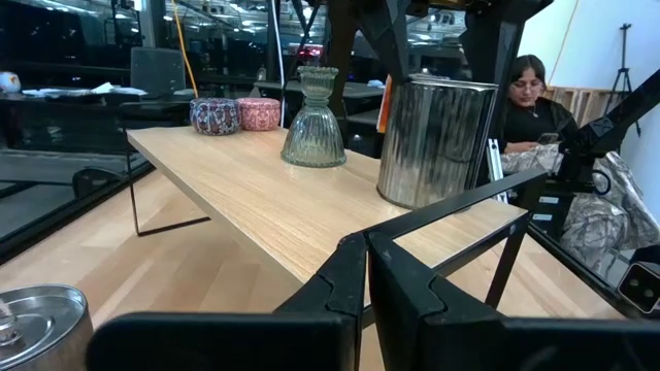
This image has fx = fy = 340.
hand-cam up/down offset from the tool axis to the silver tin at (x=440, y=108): Up by 3.1 cm.
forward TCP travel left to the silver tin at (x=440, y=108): 12.3 cm.
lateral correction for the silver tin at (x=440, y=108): Right.
